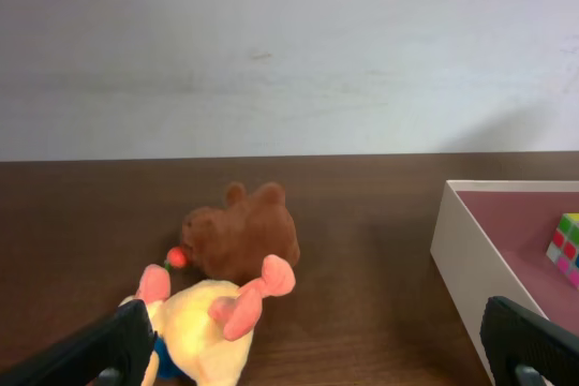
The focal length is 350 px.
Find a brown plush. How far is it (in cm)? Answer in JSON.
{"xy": [245, 232], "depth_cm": 32.4}
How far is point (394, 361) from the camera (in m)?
0.28
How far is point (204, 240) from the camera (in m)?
0.33
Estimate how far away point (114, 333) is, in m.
0.08
